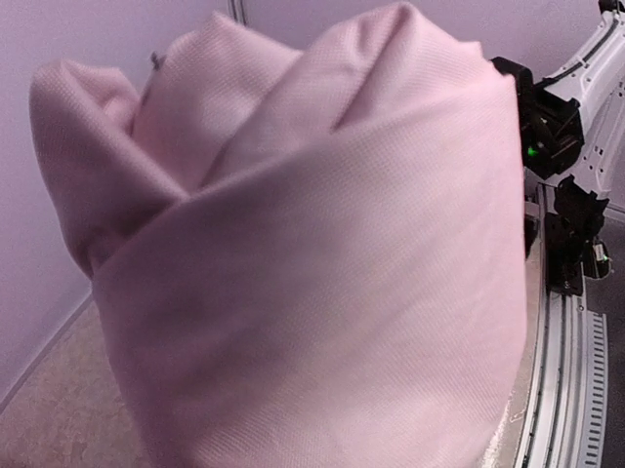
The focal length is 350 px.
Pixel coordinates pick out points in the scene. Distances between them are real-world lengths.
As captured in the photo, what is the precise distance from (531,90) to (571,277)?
38.1 cm

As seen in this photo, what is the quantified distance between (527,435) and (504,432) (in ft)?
0.11

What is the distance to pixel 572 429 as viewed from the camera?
0.984 ft

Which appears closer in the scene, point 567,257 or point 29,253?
point 29,253

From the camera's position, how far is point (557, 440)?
29.7 cm

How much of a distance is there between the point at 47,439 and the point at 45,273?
28.4cm

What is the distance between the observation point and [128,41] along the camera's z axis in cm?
50.5

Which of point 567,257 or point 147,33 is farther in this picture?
point 147,33

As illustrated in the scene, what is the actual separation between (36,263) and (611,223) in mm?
1120

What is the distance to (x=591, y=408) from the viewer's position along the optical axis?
1.019 feet

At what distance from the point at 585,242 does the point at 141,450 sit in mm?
742

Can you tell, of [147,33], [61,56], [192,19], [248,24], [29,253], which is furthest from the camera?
[248,24]

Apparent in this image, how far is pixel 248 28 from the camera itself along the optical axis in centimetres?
74.6

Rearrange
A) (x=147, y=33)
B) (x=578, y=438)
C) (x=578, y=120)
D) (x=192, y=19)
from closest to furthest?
(x=578, y=120) → (x=578, y=438) → (x=147, y=33) → (x=192, y=19)

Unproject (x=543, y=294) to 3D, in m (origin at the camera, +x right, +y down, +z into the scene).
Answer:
(0.365, 0.096, 0.459)

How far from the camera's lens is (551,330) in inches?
16.20

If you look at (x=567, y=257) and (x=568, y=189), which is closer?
(x=568, y=189)

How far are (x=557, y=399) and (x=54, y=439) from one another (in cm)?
71.1

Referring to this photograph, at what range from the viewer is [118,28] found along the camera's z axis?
0.48 metres

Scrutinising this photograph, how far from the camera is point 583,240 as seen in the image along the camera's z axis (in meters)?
0.45

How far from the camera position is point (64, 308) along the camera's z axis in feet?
1.72

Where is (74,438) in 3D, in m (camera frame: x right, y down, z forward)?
(-0.344, 0.294, 0.352)

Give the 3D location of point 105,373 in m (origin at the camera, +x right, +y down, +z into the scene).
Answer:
(-0.318, 0.214, 0.434)
